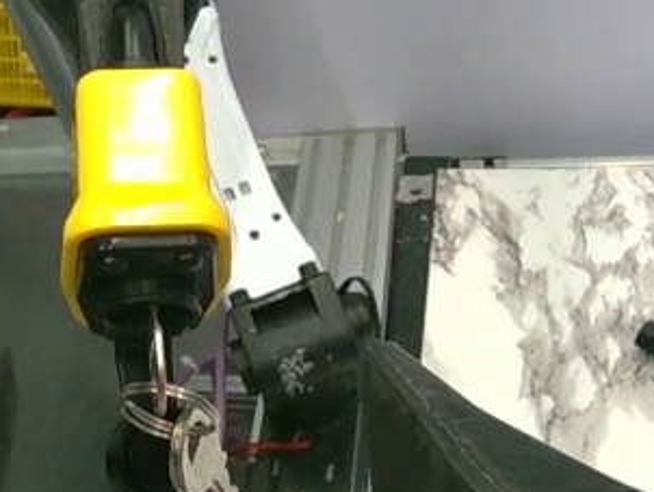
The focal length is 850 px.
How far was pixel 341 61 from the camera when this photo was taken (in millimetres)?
756

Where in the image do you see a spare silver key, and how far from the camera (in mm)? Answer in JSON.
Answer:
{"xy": [202, 458], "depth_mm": 170}

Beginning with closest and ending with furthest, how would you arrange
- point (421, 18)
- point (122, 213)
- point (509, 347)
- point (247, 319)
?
point (122, 213) < point (247, 319) < point (509, 347) < point (421, 18)

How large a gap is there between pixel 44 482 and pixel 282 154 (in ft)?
1.222

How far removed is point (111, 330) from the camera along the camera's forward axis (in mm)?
153

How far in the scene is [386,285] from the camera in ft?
2.330

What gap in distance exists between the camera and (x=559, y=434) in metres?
0.603

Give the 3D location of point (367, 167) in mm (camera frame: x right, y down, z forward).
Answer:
(35, -72, 794)

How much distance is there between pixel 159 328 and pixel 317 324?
0.376 meters

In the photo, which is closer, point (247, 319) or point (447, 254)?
point (247, 319)

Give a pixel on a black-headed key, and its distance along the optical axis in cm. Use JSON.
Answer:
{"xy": [152, 341], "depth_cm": 15.4}

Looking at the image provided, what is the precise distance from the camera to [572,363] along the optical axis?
25.10 inches

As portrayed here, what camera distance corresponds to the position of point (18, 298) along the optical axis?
2.461ft

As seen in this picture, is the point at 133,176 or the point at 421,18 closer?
the point at 133,176

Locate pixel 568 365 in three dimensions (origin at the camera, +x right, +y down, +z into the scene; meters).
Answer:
(0.172, 0.086, 0.637)

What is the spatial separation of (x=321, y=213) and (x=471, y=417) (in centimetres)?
66.3

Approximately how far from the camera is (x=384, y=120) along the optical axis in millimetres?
805

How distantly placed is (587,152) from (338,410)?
0.361 meters

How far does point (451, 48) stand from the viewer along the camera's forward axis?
73.2 cm
